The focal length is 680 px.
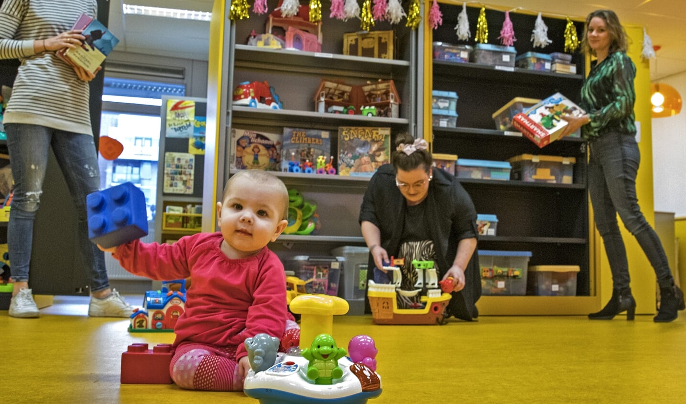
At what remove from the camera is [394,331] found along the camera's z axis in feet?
8.96

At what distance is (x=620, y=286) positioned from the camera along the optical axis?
358cm

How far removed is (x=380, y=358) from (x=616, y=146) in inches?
91.2

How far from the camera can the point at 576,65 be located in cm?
460

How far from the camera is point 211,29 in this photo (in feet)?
15.3

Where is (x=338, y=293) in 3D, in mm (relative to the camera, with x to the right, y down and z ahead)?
(-25, 540, 4022)

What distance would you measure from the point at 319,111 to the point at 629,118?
176 centimetres

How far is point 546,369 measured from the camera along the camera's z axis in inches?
63.3

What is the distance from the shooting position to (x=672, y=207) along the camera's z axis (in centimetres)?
843

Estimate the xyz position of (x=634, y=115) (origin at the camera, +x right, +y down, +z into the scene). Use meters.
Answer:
(1.94, -0.58, 4.50)

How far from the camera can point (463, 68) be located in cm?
437

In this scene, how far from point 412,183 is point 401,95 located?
1.26 m

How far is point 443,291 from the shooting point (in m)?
3.14

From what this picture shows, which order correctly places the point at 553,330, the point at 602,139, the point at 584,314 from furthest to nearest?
the point at 584,314, the point at 602,139, the point at 553,330

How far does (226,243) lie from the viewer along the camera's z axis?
1452mm

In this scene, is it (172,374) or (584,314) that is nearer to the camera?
(172,374)

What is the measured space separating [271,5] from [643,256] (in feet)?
9.41

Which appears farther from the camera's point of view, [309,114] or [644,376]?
[309,114]

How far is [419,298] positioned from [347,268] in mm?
881

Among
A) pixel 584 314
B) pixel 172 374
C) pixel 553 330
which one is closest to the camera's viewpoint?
pixel 172 374

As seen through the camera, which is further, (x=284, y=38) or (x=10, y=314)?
(x=284, y=38)

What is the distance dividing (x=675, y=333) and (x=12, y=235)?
281cm

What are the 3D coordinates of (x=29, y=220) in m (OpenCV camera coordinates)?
(-1.37, 0.08, 3.00)
